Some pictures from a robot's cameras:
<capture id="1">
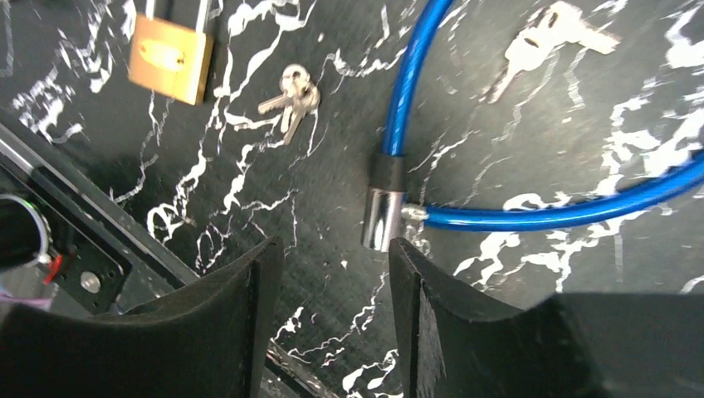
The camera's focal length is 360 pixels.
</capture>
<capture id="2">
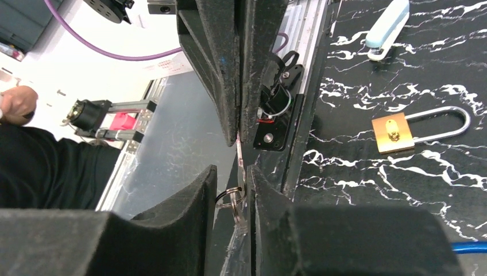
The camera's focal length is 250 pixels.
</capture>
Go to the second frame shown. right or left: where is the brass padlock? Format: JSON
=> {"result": "right"}
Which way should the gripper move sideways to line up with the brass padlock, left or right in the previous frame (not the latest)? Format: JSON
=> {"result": "left"}
